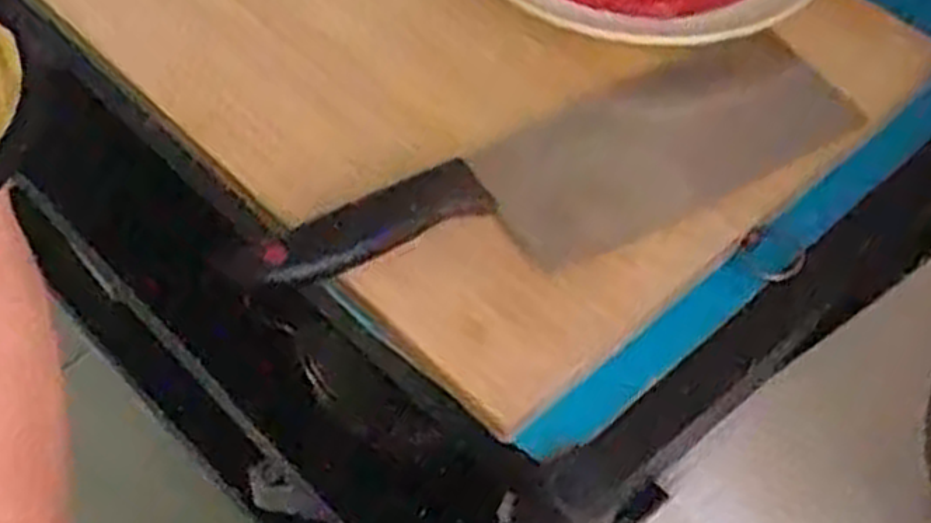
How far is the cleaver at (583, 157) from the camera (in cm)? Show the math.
Endpoints: (242, 284), (791, 49)
Physical span: about 27.0 cm
Span in pixels = sqrt((791 - 242)^2 + (284 - 49)^2) = 597 px
Focal length: about 1110 px
Distance = focal length * physical span / span in pixels = 1110 * 27.0 / 597 = 50.2 cm
